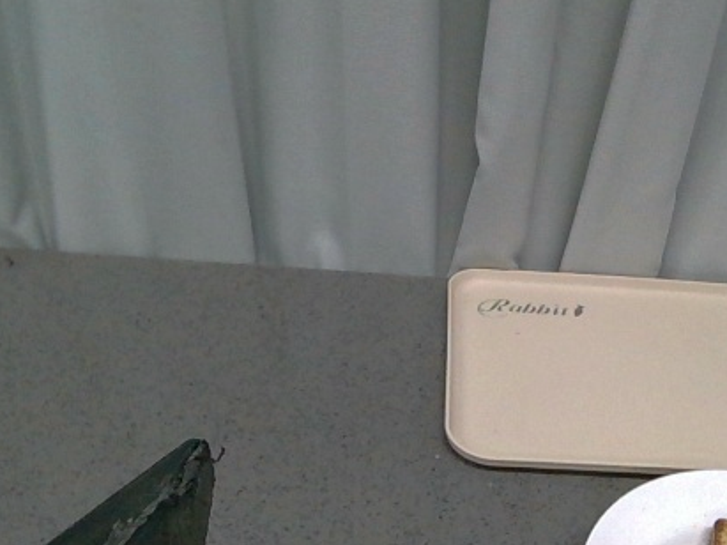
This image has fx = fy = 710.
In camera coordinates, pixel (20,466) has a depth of 18.9in.
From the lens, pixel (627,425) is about 20.0in away.
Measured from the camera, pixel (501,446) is 19.2in away.
